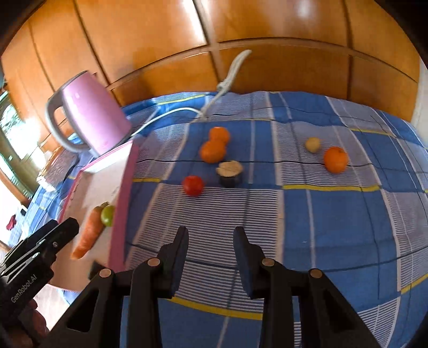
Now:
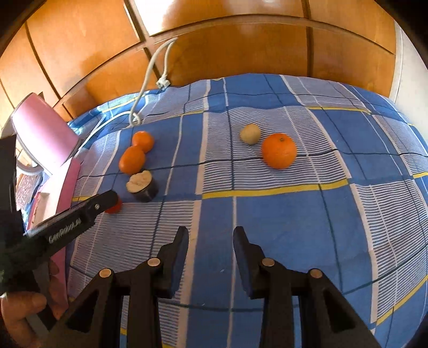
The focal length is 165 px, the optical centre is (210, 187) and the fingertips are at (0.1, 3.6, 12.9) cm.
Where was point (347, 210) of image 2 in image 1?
[379, 206]
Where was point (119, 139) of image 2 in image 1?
[188, 131]
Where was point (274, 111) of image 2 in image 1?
[326, 129]
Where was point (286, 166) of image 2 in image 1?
[340, 171]
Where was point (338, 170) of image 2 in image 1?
[372, 179]
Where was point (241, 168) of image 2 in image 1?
[309, 169]
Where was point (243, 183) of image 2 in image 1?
[312, 180]
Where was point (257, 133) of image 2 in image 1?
[318, 145]
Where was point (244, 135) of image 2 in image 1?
[309, 145]
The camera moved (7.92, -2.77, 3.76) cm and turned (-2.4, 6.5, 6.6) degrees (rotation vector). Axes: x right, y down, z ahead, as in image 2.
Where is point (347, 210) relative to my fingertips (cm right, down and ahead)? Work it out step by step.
Same point in image 1: (379, 206)
Lens distortion: too large to triangulate
Depth ≈ 12.1 cm
Right of the camera ≈ 13.6 cm
Down from the camera ≈ 2.3 cm
Offset = (right, down, depth) - fingertips = (13.6, 2.3, 12.1) - (0.1, 3.6, 12.9) = (13.5, -1.3, -0.8) cm
Would closing now pinch that exact spot? no
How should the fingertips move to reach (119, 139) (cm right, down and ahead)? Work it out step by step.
Same point in image 1: (188, 131)
Lens distortion: too large to triangulate
Depth ≈ 27.1 cm
Right of the camera ≈ -17.5 cm
Down from the camera ≈ -9.1 cm
Offset = (right, down, depth) - fingertips = (-17.5, -9.1, 27.1) - (0.1, 3.6, 12.9) = (-17.6, -12.7, 14.2) cm
Would closing now pinch that exact spot? no
